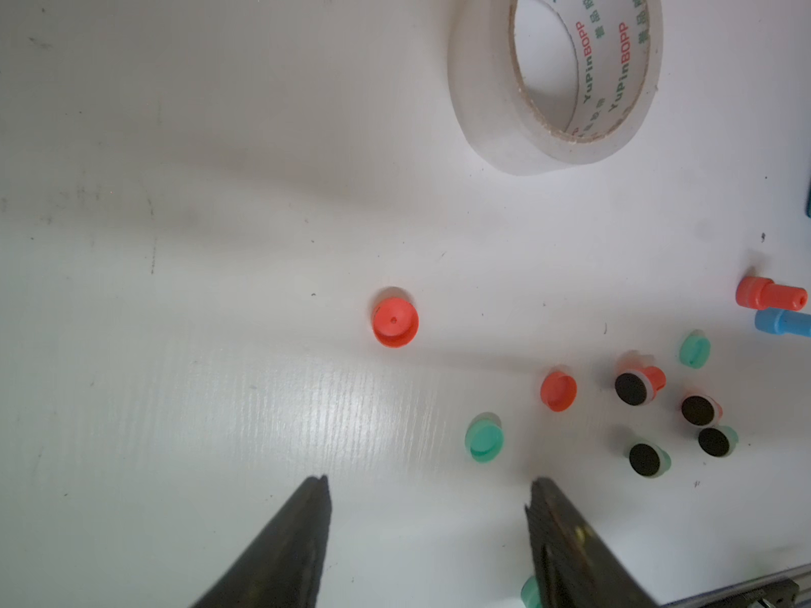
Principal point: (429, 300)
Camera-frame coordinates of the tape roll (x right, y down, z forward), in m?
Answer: [0.095, -0.102, 0.187]
